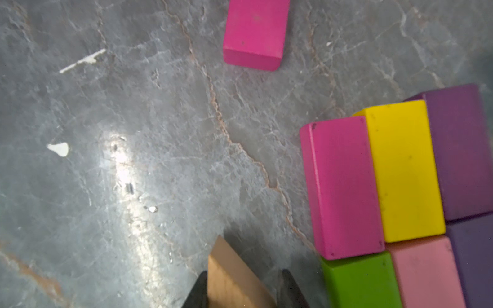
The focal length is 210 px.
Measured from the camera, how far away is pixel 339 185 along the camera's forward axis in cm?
9.7

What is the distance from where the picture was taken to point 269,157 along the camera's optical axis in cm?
11.1

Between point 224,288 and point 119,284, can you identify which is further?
point 119,284

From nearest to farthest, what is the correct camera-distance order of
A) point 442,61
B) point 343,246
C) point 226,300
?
point 226,300
point 343,246
point 442,61

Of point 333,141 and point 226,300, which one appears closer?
point 226,300

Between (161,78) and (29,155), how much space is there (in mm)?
76

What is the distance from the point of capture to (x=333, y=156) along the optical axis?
0.10 meters

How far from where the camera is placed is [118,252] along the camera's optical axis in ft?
0.34

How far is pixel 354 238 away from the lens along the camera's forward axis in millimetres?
95

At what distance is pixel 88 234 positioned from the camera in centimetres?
10.3

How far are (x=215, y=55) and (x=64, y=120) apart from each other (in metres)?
0.08

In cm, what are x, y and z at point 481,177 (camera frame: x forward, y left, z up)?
(10.2, -11.3, -1.1)

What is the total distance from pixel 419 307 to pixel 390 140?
73 millimetres

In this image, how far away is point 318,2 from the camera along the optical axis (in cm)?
11.9

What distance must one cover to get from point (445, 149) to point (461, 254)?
0.152ft

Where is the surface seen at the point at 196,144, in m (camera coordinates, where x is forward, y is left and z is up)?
(0.110, 0.027, 0.004)

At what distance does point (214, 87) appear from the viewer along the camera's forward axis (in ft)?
0.37
